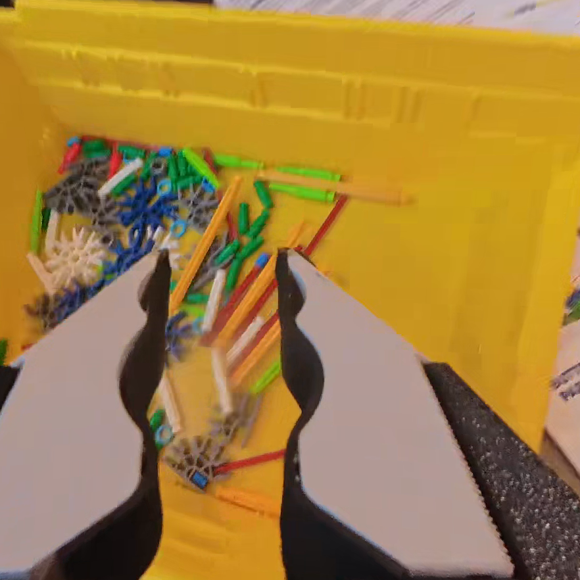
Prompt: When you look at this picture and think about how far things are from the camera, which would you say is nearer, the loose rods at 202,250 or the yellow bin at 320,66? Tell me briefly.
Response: The yellow bin, by the look of it.

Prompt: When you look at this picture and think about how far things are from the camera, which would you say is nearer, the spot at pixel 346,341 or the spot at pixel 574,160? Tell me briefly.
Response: The spot at pixel 346,341, by the look of it.

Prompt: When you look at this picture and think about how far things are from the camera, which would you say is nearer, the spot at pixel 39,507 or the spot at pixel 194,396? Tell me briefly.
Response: The spot at pixel 39,507, by the look of it.

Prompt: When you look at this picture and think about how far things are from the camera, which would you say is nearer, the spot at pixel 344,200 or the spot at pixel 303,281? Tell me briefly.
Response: The spot at pixel 303,281, by the look of it.

